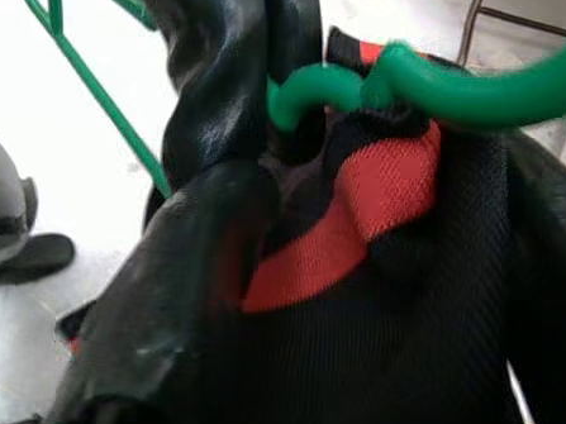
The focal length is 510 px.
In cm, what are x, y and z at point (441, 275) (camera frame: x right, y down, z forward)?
(2.1, 0.8, 6.7)

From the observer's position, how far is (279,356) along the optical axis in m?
0.09

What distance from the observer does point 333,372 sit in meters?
0.08

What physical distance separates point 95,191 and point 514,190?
0.86 m

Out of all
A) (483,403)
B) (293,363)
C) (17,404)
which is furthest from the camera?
(17,404)

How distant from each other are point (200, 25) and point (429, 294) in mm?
59

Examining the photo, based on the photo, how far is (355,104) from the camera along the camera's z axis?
0.08m

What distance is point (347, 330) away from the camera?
0.261 feet

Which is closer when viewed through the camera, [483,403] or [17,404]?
[483,403]

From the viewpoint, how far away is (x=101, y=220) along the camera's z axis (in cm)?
85.1

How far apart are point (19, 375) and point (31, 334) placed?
58 mm

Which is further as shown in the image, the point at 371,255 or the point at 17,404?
the point at 17,404

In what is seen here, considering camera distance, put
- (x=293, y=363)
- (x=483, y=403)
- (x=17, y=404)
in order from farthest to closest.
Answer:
(x=17, y=404) → (x=293, y=363) → (x=483, y=403)

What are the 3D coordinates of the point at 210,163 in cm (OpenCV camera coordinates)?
(-1.3, -0.9, 9.1)

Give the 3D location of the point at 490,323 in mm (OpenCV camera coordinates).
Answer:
(26, 14, 63)

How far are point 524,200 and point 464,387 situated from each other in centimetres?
2.6

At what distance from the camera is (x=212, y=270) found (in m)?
0.07

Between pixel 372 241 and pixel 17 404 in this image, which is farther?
pixel 17 404

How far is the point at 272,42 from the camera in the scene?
0.10 meters

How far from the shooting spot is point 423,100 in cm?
6.7

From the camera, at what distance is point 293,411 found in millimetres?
78

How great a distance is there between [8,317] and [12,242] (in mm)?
377
